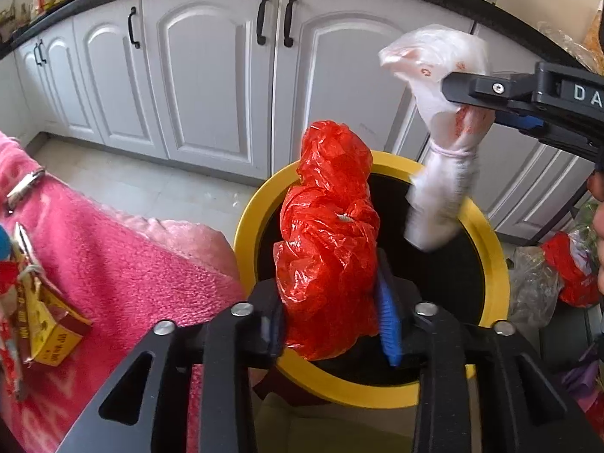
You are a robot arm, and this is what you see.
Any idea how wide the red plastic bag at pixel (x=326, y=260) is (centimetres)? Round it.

4 centimetres.

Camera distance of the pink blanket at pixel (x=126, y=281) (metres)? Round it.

0.12 metres.

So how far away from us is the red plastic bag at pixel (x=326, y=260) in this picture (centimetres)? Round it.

9 centimetres.

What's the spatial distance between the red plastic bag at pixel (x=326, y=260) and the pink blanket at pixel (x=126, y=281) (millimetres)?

127 millimetres.

